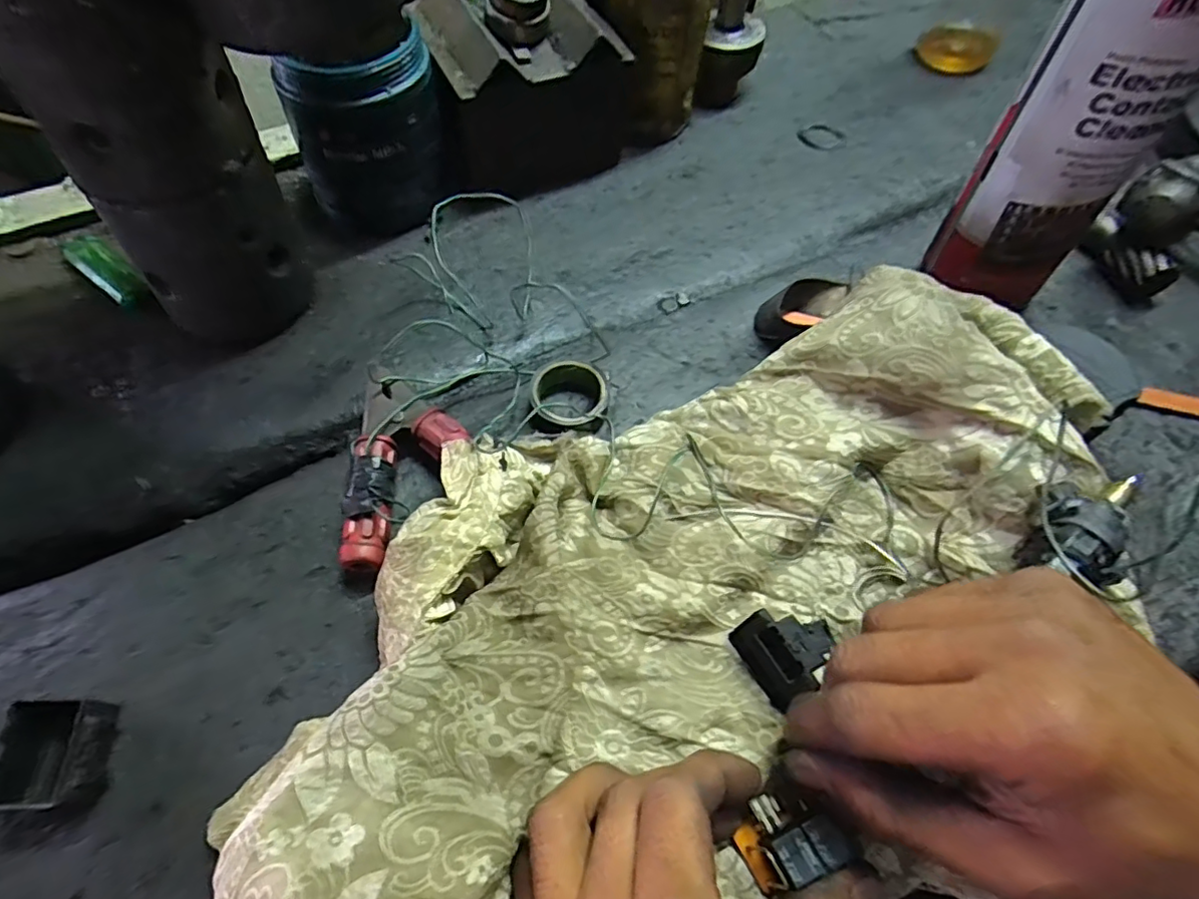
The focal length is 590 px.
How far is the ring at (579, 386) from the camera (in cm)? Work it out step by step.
Endpoints: (530, 395), (609, 395)
Real size ≈ 4.3 cm
Apparent size = 609 - 530 = 79 px
Distance = focal length × real size / apparent size = 590 × 4.3 / 79 = 32.1 cm
